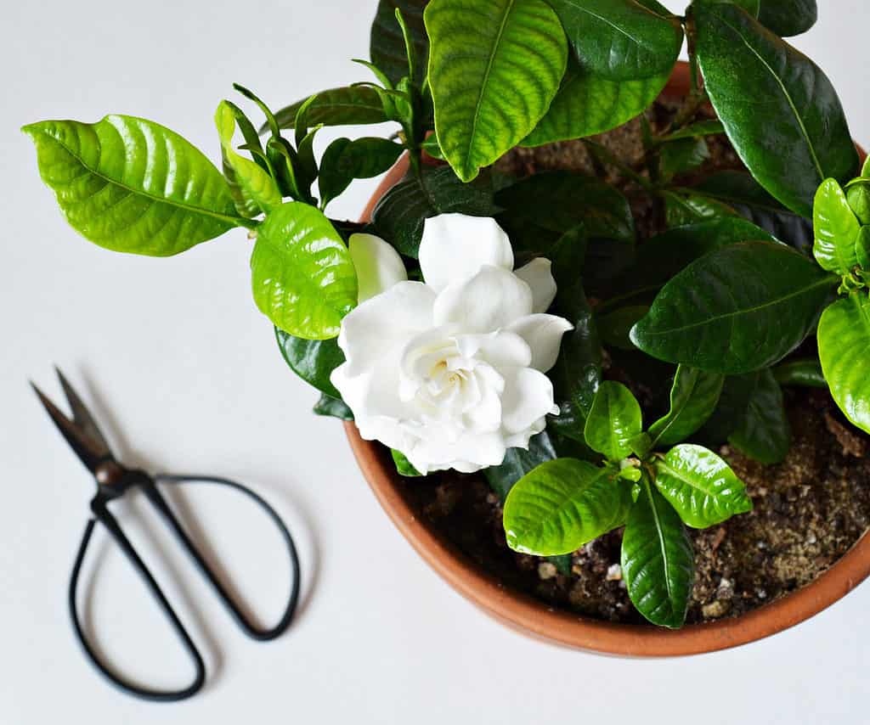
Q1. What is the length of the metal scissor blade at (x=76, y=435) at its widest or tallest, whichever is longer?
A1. About 5.2 centimetres.

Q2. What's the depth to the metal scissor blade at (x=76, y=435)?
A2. About 73.5 centimetres.

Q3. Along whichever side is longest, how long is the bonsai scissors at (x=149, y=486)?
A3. About 17.1 centimetres.

